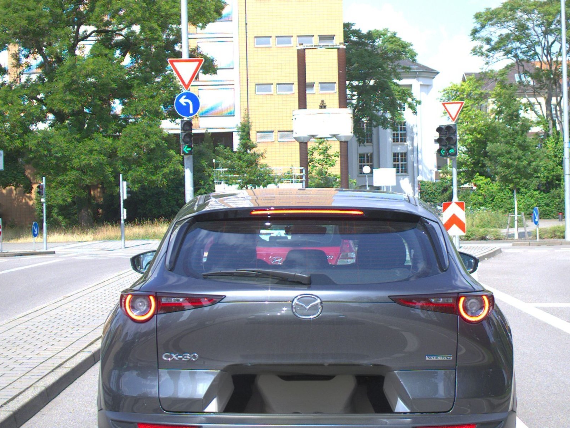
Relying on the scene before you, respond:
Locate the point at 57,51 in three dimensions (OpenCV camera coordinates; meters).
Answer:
(-12.09, -8.56, 65.09)

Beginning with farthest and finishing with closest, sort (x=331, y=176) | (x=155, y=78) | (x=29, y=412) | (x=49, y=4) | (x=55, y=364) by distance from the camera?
(x=331, y=176)
(x=155, y=78)
(x=49, y=4)
(x=55, y=364)
(x=29, y=412)

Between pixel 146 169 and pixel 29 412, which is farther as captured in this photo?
pixel 146 169

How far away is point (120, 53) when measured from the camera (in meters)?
66.8

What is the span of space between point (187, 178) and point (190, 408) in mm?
69335

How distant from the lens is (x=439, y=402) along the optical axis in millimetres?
4731

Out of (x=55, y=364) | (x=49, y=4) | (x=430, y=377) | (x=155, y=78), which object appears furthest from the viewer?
(x=155, y=78)

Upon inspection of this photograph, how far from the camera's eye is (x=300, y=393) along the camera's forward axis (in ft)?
15.8

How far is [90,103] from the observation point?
2575 inches

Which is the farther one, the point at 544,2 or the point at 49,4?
the point at 544,2

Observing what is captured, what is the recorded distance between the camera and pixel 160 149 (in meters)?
69.6

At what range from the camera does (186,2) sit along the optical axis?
2740 inches

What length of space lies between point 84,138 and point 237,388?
62.8 metres

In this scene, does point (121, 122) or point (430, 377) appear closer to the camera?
point (430, 377)

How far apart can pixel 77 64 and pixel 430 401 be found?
61.8 meters

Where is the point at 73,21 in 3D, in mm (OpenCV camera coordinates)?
(-11395, -10304, 65902)

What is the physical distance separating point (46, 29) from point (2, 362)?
5776cm

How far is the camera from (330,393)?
4.91m

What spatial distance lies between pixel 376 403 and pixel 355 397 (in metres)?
0.17

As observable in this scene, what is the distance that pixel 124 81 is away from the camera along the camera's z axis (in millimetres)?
66517

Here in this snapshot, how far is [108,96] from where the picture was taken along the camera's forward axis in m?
66.1

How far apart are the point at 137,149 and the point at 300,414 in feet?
206

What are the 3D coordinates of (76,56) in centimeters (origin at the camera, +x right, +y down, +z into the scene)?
(-1102, -824, 6465)
